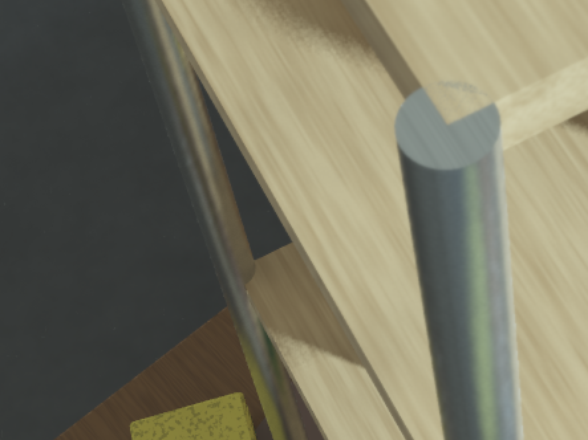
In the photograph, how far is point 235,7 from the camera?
1.987 ft

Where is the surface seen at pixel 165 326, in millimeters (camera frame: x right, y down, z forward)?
(-138, 114, 2025)

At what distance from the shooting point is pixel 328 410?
77.5 centimetres

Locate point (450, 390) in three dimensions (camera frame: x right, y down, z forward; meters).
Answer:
(0.031, 0.034, 0.375)

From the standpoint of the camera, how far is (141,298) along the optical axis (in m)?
2.05

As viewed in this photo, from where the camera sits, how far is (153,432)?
101.1cm

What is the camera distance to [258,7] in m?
0.60

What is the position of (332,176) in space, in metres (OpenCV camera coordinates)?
(0.012, -0.013, 0.568)

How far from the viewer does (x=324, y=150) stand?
57.3cm

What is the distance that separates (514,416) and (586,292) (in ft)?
0.50

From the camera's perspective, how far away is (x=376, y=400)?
2.541ft

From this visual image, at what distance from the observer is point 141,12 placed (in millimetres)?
643

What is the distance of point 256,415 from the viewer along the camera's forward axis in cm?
104.4
